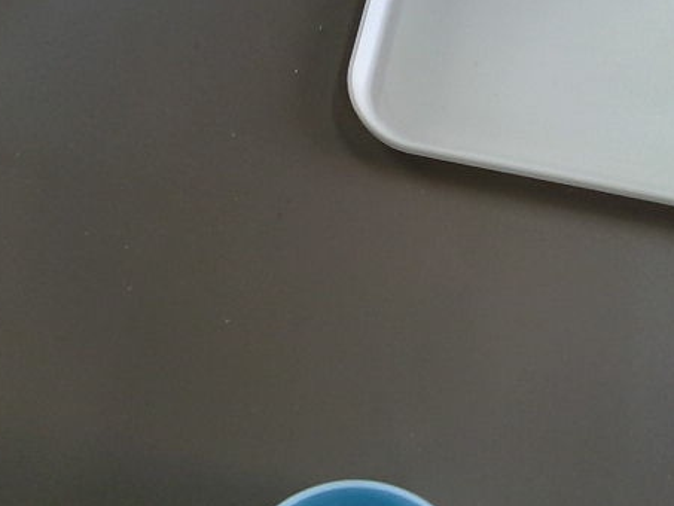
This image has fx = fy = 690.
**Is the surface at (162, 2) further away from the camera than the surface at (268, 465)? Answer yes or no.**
yes

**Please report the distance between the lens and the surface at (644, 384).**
27.5 centimetres

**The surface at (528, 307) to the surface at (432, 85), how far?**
10.8 centimetres

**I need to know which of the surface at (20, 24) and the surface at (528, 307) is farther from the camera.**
the surface at (20, 24)

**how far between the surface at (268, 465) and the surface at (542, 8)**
23.6 centimetres

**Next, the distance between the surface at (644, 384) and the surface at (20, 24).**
32.5 centimetres

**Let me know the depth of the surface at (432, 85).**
31.0 centimetres

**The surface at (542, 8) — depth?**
31.6 centimetres

